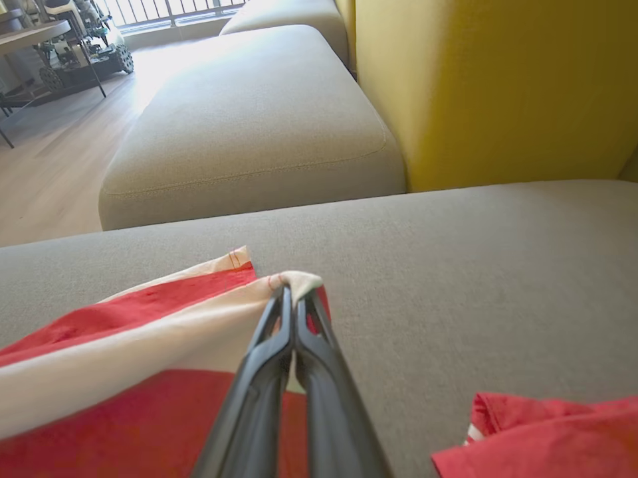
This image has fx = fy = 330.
How far off is the point at 631,251 from whoever took this picture?
Options: 9.2cm | 29.6cm | 13.6cm | 20.1cm
29.6cm
I want to know how far the point at 504,222 is from the point at 383,92.
Options: 28.2cm | 6.4cm | 59.2cm | 13.4cm
59.2cm
the point at 502,406 vs the point at 504,222, which is further away
Options: the point at 502,406 | the point at 504,222
the point at 504,222
does the point at 383,92 sit closer to the lens than the point at 299,218 does
Options: No | Yes
No
Work out how far the point at 626,239 is from the camera's viewpoint.
Options: 58.6cm | 30.9cm
30.9cm
The point at 502,406 is how far from the point at 299,218?
Options: 46.0cm | 25.1cm | 84.6cm
25.1cm
Find the distance between the point at 26,293 and the camera.
Options: 30.1cm | 64.4cm
30.1cm
